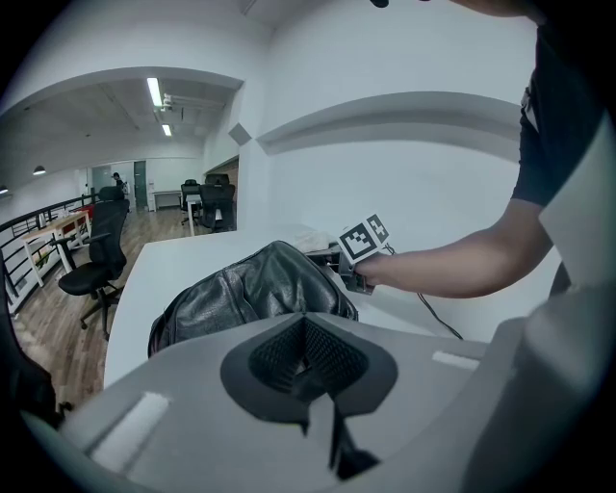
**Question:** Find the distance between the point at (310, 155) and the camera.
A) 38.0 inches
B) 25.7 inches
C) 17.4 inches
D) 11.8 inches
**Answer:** A

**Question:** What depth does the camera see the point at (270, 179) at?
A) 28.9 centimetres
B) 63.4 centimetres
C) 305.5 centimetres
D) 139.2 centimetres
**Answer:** D

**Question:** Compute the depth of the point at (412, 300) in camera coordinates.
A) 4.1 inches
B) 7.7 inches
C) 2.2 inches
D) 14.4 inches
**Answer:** D

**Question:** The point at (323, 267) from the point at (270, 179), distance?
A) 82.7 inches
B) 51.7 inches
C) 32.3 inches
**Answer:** B

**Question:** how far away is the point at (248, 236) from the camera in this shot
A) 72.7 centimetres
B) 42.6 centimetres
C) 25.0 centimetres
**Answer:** A

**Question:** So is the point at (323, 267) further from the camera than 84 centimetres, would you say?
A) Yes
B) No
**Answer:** B

